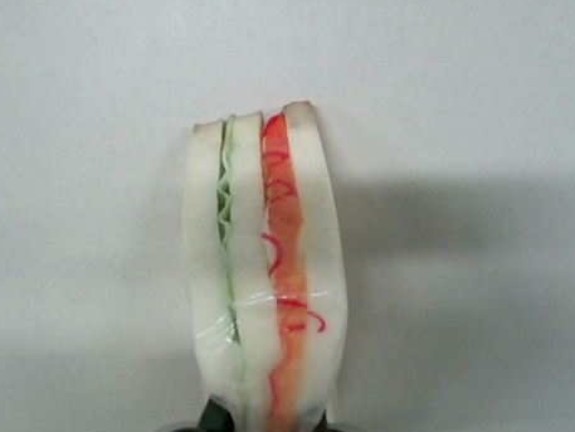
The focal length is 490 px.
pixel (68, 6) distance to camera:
187 mm.
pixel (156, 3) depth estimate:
186 mm.
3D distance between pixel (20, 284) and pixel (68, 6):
114 mm.
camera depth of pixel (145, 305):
211 mm.
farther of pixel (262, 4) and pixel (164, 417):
Pixel (164, 417).
